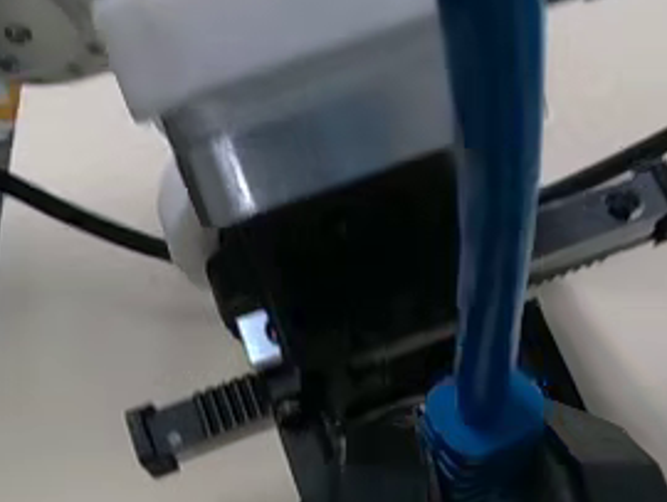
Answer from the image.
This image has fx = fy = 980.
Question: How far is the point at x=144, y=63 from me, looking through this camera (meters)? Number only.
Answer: 0.120

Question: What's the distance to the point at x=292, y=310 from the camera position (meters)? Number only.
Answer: 0.154

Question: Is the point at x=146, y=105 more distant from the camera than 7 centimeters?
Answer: yes

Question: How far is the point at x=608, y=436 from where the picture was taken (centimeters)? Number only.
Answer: 8.2

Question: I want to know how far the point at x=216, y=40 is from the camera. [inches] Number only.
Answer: 4.7

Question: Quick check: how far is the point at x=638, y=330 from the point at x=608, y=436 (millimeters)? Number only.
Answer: 153

